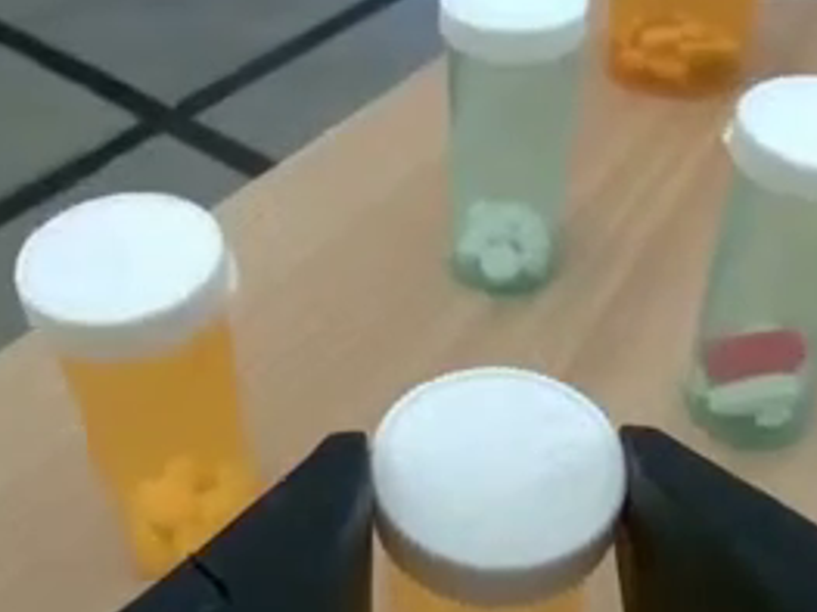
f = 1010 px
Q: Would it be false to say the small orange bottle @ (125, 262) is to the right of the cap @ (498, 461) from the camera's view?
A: Yes.
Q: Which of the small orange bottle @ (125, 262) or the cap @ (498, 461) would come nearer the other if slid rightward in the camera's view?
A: The small orange bottle.
